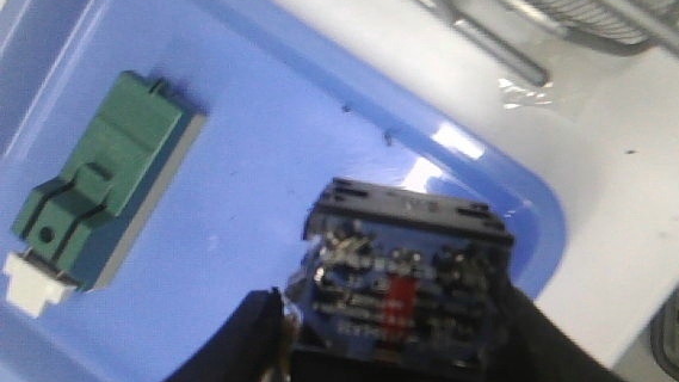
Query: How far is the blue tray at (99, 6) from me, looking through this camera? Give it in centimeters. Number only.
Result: 35.5
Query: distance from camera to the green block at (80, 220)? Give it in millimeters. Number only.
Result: 312
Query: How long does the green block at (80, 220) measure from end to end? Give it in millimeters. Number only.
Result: 116
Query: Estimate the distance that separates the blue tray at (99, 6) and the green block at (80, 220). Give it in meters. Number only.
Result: 0.134
